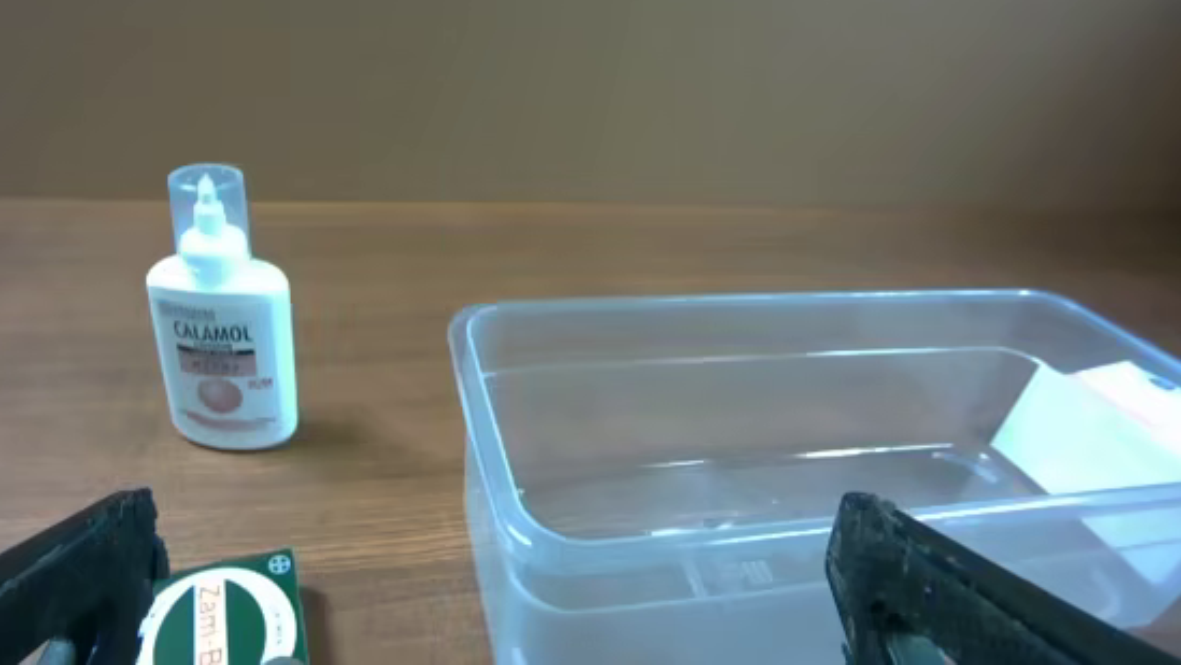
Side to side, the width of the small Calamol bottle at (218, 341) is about 61 millimeters.
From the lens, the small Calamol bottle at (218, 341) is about 306 millimeters away.
